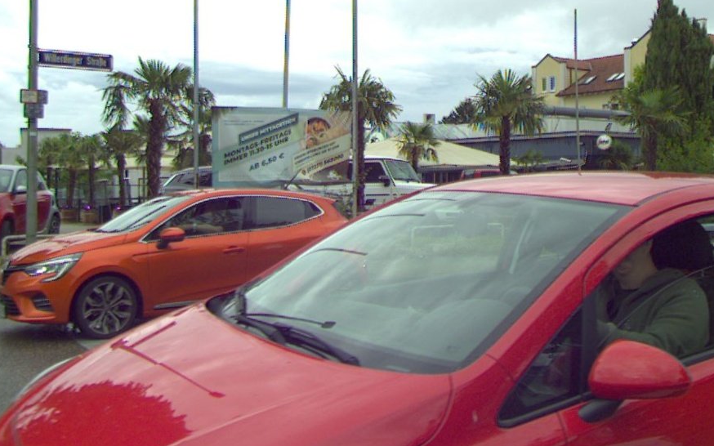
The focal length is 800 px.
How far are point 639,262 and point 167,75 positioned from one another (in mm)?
12489

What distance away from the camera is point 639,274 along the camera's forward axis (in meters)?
2.87

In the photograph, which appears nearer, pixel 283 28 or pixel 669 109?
pixel 283 28

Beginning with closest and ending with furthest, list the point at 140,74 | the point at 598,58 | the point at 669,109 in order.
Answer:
the point at 140,74
the point at 669,109
the point at 598,58

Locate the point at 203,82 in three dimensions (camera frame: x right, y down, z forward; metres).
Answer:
(-2.79, -2.46, 14.39)

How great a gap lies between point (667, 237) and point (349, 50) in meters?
13.2

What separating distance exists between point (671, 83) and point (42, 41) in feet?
63.0

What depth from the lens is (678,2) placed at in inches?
987

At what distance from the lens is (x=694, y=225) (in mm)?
2851

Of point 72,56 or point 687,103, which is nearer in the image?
point 72,56

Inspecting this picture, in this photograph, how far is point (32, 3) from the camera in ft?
38.4

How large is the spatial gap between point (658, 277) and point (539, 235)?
118cm

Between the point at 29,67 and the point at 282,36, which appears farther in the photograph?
the point at 282,36

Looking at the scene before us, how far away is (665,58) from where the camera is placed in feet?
80.6

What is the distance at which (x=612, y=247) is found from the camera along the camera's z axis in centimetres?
231

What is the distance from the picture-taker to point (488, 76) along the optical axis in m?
18.7

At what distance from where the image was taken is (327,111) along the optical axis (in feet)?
51.0

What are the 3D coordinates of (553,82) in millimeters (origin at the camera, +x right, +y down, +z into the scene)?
(19305, -13346, 78792)

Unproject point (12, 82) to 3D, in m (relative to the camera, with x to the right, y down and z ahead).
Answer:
(-4.98, -1.95, 11.39)

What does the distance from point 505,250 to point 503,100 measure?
15.2 meters

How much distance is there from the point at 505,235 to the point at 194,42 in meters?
11.1

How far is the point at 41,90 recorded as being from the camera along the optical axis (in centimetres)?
1182

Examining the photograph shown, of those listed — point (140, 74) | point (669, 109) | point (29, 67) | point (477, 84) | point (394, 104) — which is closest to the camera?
point (29, 67)
